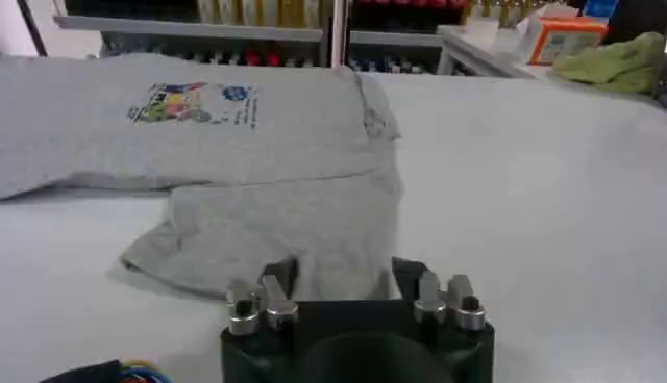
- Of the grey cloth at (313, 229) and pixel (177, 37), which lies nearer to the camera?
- Should be the grey cloth at (313, 229).
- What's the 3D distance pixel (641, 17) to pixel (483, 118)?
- Around 96.7 cm, point to point.
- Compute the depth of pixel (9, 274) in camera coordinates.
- Estimated at 19.4 cm.
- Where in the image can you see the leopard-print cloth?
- I can't see the leopard-print cloth here.
